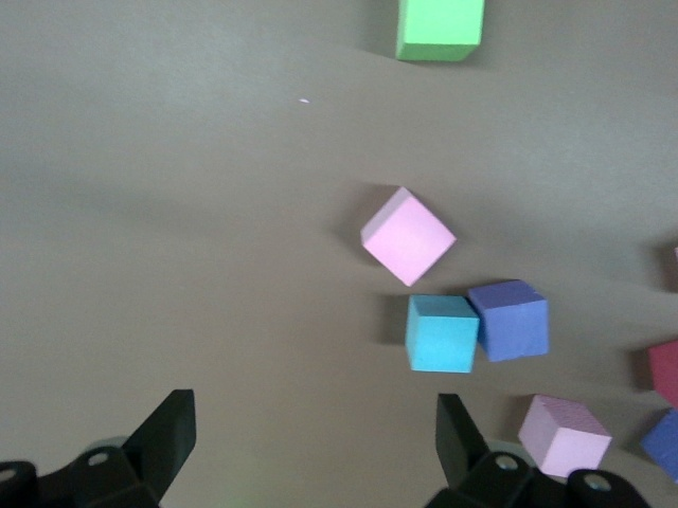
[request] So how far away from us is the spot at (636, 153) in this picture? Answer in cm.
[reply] 40.9
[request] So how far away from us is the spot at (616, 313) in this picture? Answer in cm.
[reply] 46.0
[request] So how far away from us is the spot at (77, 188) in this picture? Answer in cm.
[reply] 42.7
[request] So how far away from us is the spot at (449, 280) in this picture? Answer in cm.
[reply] 45.2
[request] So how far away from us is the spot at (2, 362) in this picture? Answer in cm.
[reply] 48.9
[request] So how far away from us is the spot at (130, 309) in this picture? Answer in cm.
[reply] 46.6
